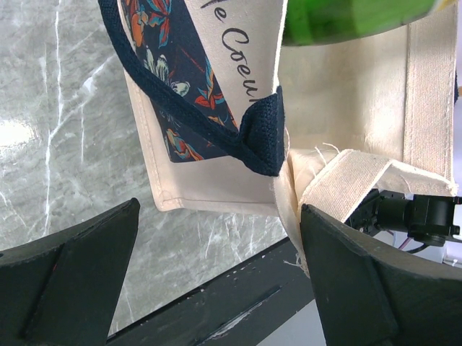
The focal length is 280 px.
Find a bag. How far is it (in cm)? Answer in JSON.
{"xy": [368, 102], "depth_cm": 22.1}
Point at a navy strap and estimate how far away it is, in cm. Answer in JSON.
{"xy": [257, 145], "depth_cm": 12.8}
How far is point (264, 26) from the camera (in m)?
0.116
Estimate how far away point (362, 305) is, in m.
0.079
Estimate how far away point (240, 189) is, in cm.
23.9
